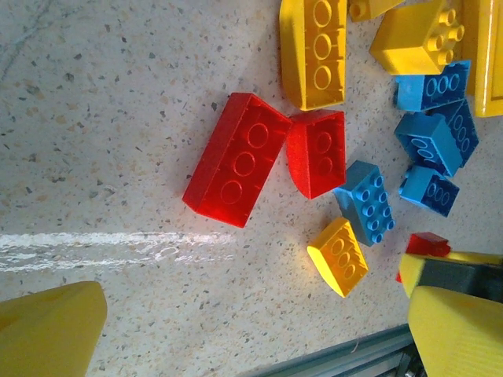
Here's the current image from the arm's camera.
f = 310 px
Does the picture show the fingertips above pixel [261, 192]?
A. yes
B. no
B
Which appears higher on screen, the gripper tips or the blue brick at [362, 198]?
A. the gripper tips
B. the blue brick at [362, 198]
B
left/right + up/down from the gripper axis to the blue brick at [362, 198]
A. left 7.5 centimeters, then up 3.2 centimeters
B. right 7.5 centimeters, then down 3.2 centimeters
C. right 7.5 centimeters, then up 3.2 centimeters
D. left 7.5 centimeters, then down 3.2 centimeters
B
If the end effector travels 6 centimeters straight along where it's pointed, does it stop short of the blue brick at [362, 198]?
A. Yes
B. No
A
